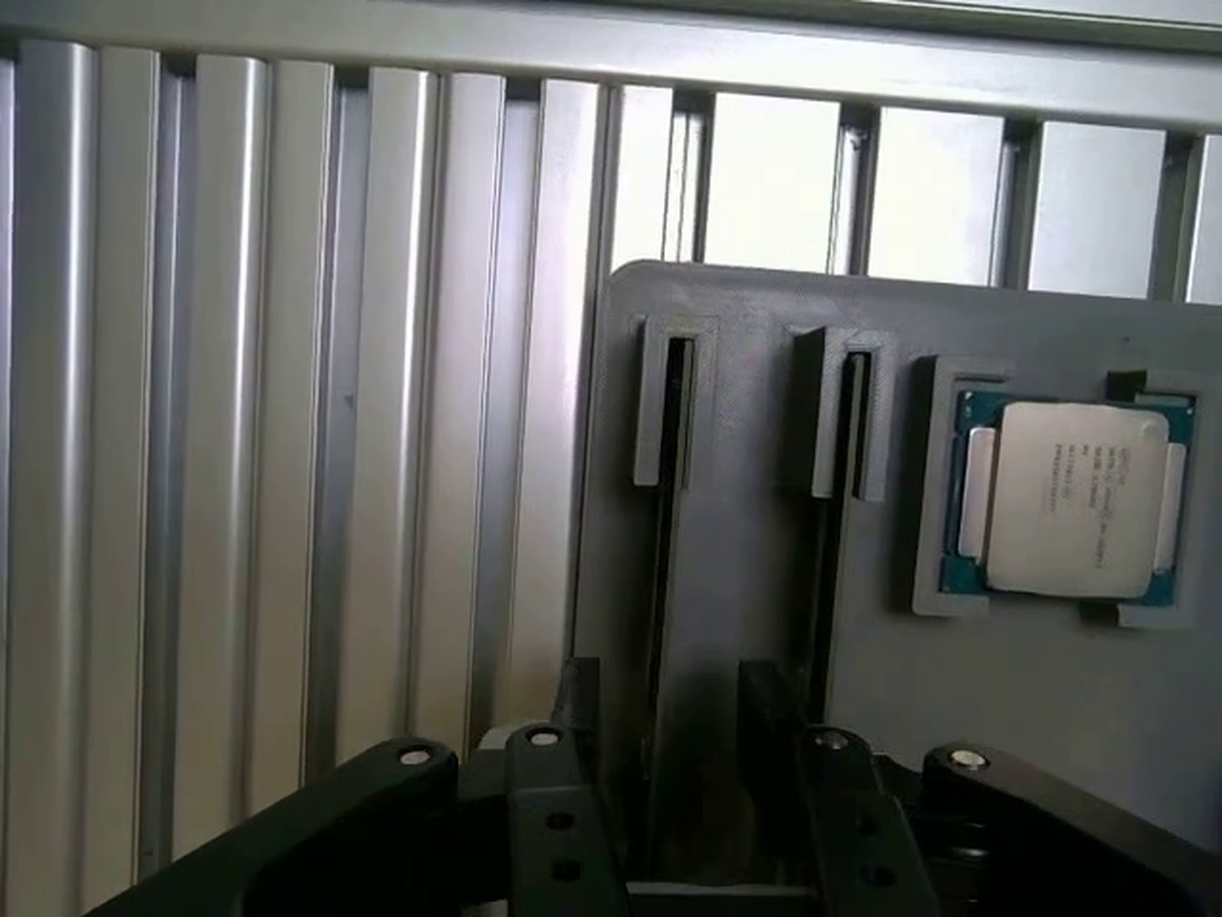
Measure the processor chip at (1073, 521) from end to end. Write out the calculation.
Physical size ≈ 4.2 cm
Edges: (1065, 595), (1087, 405)
Size in pixels = √((1087 − 1065)² + (595 − 405)²) = 191 px
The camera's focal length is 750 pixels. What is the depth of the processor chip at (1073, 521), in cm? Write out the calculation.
Depth = focal length × physical size / size in pixels = 750 × 4.2 / 191 = 16.5 cm
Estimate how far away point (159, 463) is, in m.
0.18
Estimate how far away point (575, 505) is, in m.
0.18
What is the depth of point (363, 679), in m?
0.18
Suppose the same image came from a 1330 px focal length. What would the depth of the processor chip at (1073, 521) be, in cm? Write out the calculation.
Depth = focal length × physical size / size in pixels = 1330 × 4.2 / 191 = 29.2 cm
